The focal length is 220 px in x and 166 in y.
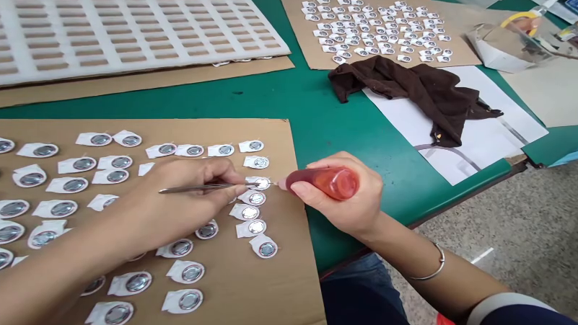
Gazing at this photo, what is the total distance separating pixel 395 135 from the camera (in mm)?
350

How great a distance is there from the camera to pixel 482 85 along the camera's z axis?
1.359 feet

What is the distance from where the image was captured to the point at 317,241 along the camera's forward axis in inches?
10.58

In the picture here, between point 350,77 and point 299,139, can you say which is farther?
point 350,77

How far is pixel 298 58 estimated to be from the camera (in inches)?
15.36

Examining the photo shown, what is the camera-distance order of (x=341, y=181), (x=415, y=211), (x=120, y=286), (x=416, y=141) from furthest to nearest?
(x=416, y=141), (x=415, y=211), (x=120, y=286), (x=341, y=181)

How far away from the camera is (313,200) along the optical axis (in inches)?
7.84

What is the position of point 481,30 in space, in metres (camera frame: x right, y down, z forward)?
(0.506, -0.458, 0.480)

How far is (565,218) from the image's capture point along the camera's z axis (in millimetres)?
1420

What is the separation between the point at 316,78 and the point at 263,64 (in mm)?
94

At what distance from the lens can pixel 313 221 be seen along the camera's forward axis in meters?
0.27

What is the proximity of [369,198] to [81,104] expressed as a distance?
1.252ft

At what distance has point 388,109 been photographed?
14.57 inches

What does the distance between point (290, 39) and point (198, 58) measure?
0.18 meters

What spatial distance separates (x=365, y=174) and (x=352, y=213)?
0.159 feet

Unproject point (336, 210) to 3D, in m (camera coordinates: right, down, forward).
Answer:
(0.044, 0.056, 0.204)

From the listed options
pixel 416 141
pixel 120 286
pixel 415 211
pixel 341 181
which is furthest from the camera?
pixel 416 141

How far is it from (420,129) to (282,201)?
0.29 metres

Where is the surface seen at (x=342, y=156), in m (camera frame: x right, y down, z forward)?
(0.053, -0.008, 0.219)

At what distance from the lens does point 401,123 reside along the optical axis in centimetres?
36.0

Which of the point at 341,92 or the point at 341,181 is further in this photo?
the point at 341,92

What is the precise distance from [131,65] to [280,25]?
0.921 ft
